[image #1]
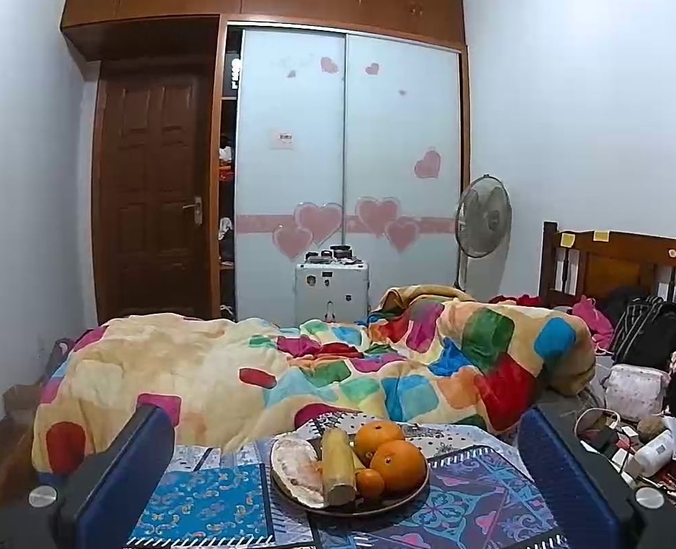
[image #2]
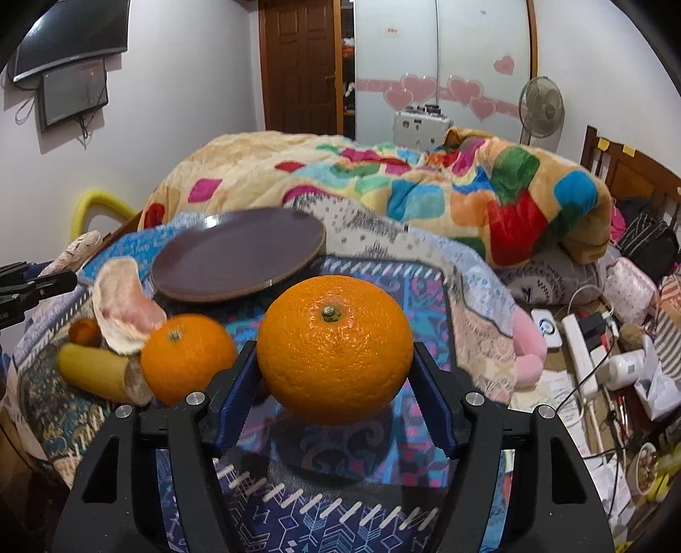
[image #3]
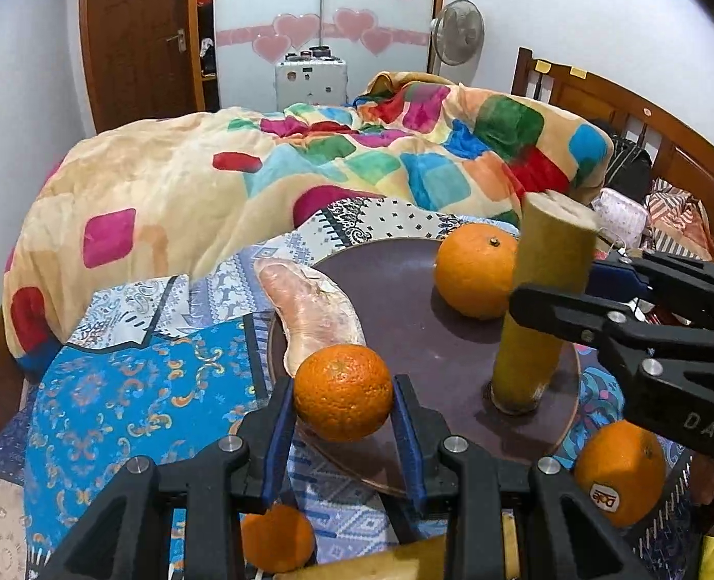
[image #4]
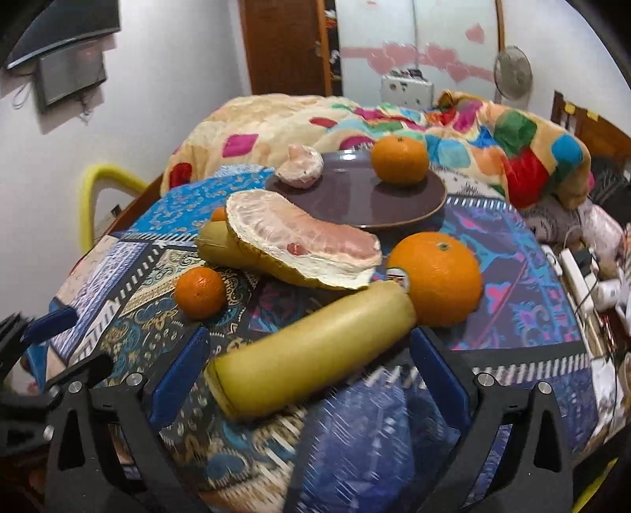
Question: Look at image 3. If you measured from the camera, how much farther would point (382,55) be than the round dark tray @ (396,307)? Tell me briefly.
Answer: By about 4.6 ft.

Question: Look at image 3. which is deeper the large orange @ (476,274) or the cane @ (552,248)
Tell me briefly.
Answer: The large orange.

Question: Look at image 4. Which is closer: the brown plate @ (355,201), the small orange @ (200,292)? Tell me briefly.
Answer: The small orange is nearer.

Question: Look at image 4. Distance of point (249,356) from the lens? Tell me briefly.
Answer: Roughly 0.3 ft.

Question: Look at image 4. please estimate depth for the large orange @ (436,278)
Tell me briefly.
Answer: It's 0.4 ft away.

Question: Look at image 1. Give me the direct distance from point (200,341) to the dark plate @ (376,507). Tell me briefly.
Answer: ~2.5 ft

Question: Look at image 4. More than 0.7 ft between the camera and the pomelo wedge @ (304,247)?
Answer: no

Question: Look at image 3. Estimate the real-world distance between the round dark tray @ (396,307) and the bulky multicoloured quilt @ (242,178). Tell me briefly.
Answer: About 1.1 ft, straight-line.

